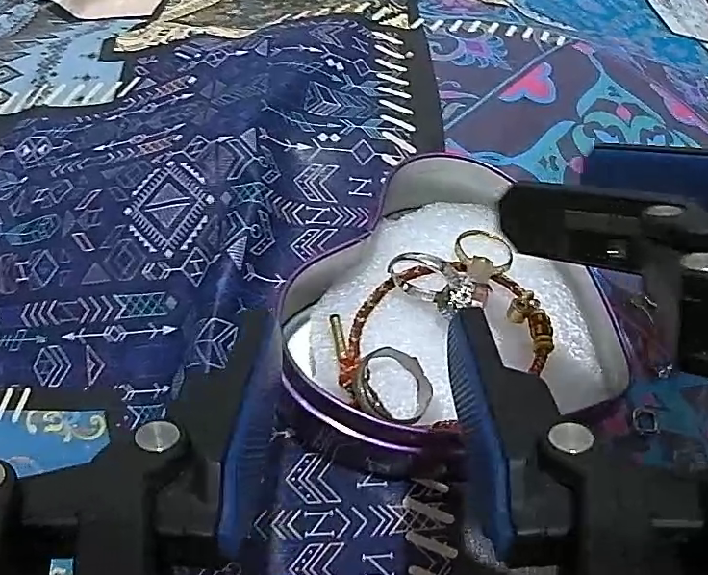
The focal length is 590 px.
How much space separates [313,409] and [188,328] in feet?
0.185

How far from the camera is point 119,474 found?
75 mm

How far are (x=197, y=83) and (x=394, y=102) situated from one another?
3.32 inches

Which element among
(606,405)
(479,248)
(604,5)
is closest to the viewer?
(606,405)

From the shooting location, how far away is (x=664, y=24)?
488 millimetres

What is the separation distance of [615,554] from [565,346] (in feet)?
0.364

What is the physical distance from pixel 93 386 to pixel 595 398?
0.157m

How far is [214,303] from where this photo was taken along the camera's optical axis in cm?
18.2

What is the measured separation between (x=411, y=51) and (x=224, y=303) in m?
0.151

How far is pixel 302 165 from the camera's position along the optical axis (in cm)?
21.2

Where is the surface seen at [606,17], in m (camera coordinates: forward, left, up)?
(0.461, -0.231, 0.237)

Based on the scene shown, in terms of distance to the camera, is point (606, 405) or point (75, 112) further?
point (75, 112)

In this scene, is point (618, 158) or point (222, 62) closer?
point (618, 158)

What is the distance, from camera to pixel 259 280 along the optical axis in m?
0.187

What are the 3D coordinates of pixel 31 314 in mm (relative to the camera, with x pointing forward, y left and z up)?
(195, 118, -14)

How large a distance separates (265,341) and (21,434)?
137 mm

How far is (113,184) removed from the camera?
0.205 meters

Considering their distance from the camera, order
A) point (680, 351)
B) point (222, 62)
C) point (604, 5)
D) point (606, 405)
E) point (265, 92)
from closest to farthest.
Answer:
point (680, 351) < point (606, 405) < point (265, 92) < point (222, 62) < point (604, 5)

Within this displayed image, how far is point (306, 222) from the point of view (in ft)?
0.659

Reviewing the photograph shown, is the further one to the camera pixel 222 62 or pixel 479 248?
pixel 222 62

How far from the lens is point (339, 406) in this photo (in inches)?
5.83

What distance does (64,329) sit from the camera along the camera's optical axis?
0.627 feet

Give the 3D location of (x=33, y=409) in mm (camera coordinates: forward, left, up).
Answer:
(189, 115, -48)
